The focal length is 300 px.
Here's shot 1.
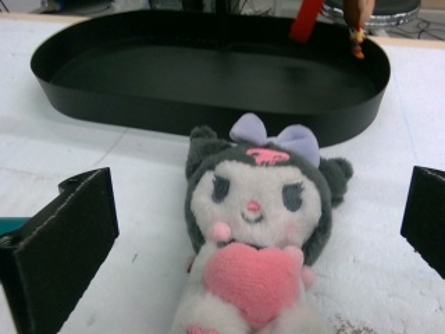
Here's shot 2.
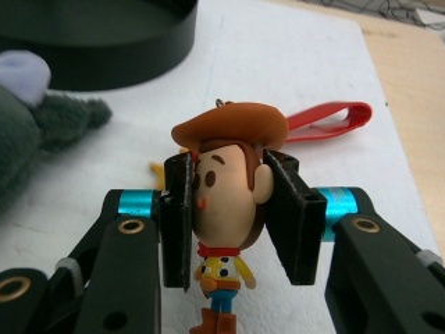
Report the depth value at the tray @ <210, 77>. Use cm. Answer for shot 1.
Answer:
That's 27.5 cm.
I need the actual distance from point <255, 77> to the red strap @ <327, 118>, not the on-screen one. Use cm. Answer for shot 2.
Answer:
Just about 5.6 cm.
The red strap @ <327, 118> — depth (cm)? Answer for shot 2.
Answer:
About 19.5 cm from the camera.
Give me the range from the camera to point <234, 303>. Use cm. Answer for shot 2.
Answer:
11.6 cm.
